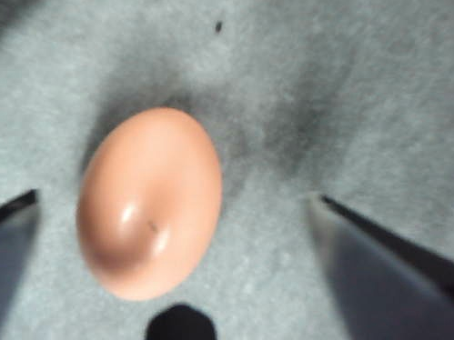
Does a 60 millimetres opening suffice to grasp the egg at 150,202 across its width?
Yep
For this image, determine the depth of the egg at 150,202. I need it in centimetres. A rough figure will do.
12
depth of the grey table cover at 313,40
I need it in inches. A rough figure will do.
6
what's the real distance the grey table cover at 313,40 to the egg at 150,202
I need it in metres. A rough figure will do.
0.08
